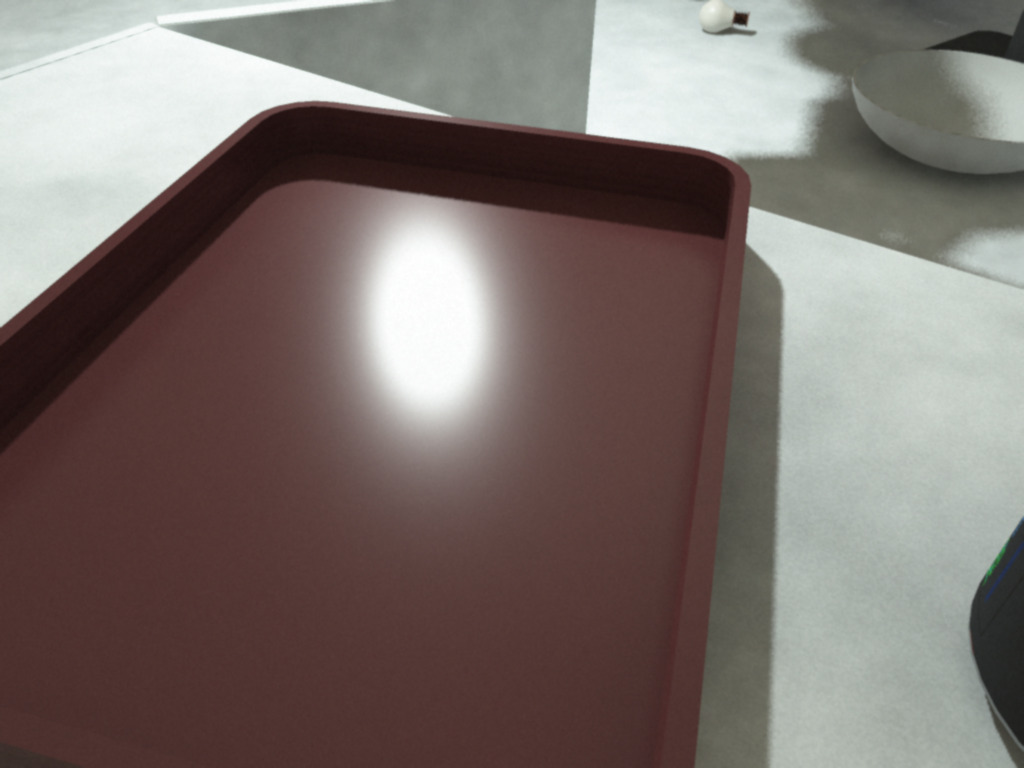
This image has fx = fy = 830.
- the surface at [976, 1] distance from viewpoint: 41.2in
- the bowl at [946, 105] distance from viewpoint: 30.3in
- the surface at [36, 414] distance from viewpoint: 8.0in
